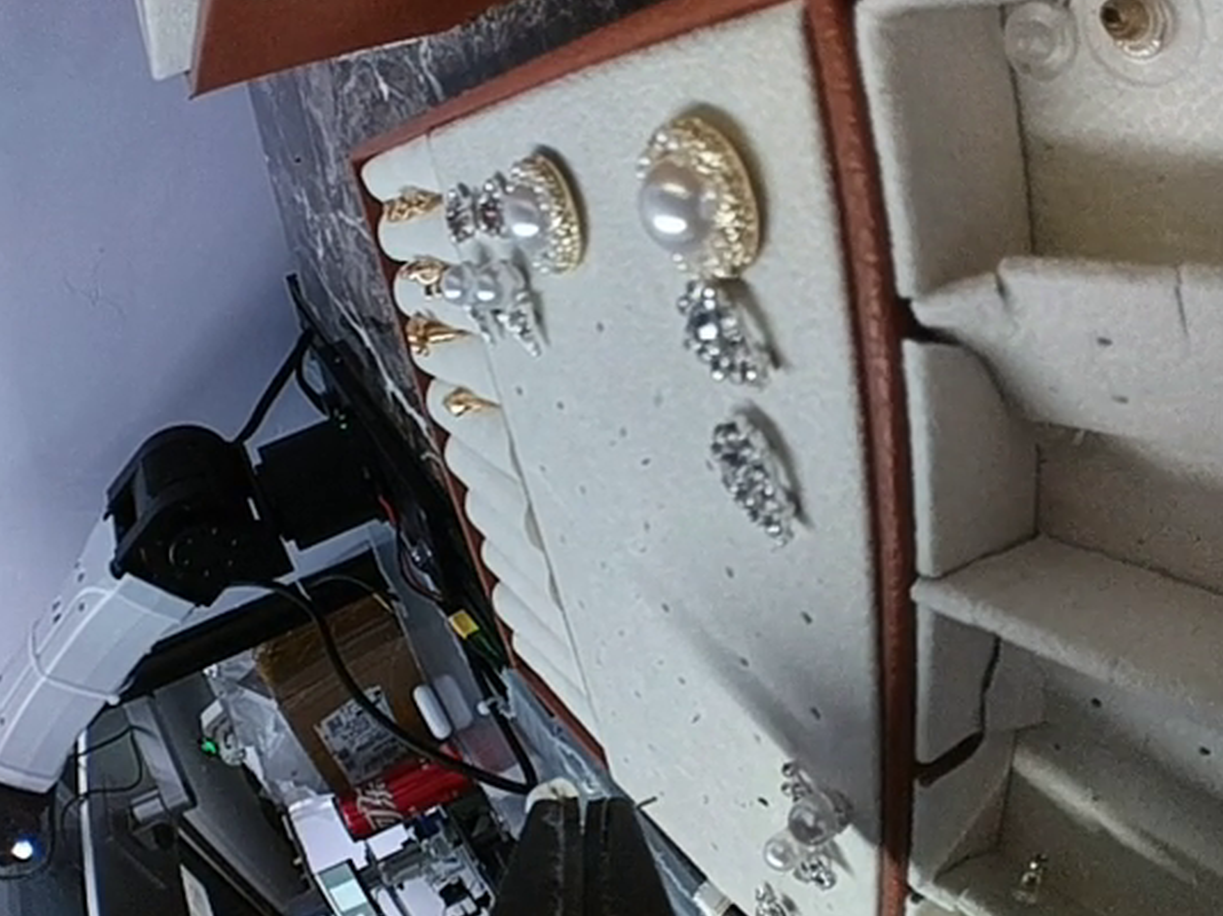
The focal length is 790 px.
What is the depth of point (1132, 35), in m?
0.042
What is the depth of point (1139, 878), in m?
0.066
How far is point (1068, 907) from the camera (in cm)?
7.3
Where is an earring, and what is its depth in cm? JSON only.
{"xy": [699, 202], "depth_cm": 6.3}
